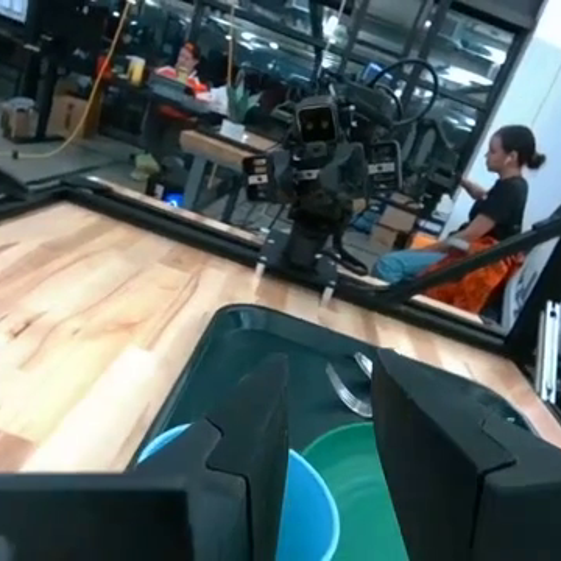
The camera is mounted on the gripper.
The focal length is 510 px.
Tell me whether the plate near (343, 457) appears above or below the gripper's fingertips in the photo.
Below.
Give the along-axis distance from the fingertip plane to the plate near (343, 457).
198 mm.
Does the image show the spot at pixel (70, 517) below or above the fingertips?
Below.
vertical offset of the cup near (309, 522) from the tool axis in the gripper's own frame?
Down: 95 mm.
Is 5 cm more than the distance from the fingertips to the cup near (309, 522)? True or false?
False.
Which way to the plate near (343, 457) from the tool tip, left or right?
Right.
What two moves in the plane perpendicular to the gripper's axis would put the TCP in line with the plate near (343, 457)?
Right: 34 mm / down: 181 mm.
